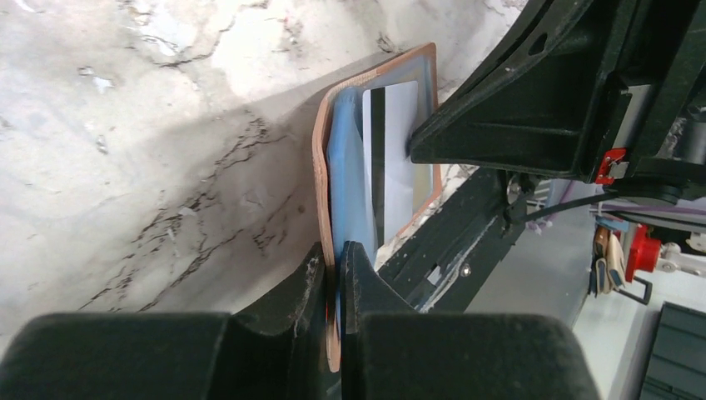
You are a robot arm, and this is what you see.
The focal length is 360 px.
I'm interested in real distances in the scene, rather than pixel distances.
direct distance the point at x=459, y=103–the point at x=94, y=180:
6.0 inches.
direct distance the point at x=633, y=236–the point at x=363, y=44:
53.9 inches.
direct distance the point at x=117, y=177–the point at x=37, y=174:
0.8 inches.
